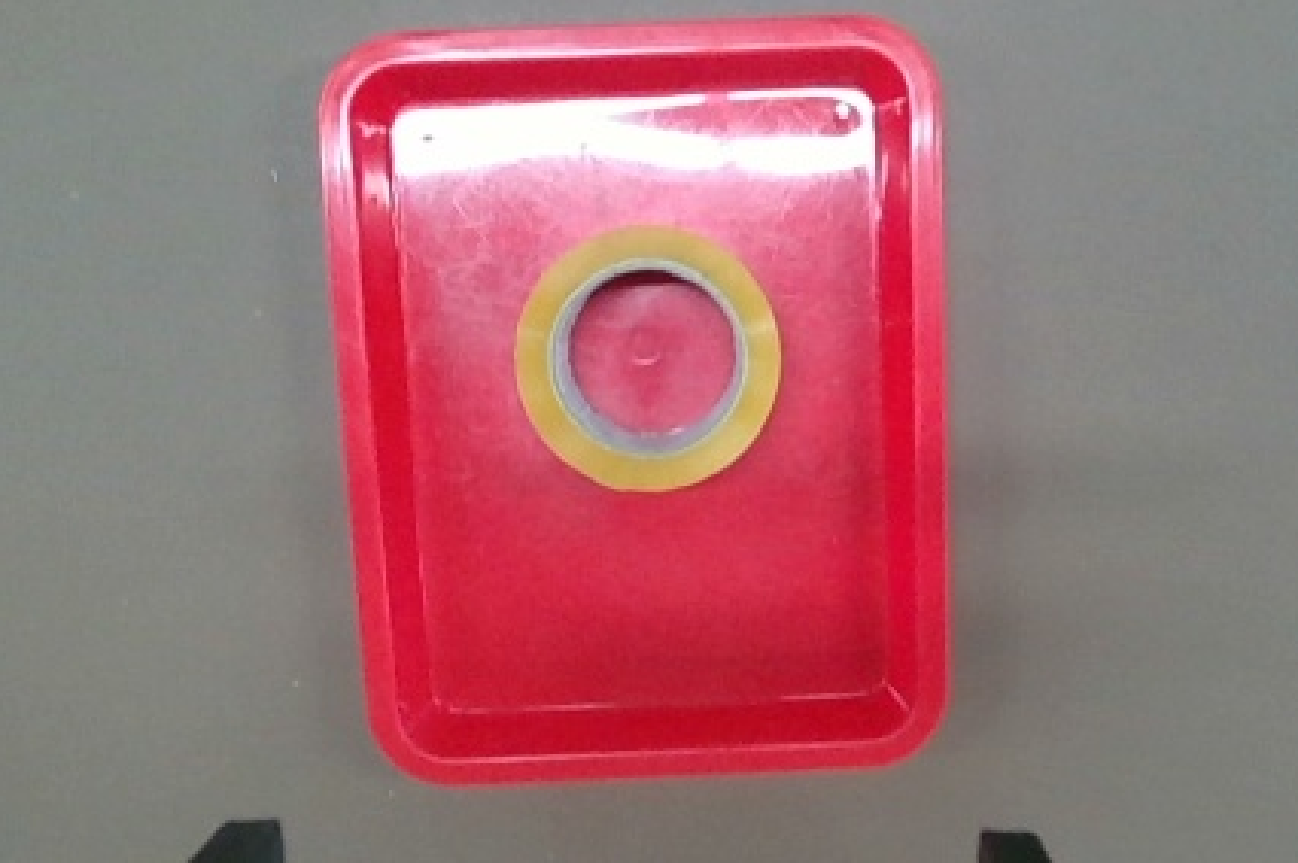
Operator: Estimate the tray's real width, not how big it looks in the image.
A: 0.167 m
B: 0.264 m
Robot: B
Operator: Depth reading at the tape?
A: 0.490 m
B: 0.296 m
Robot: A
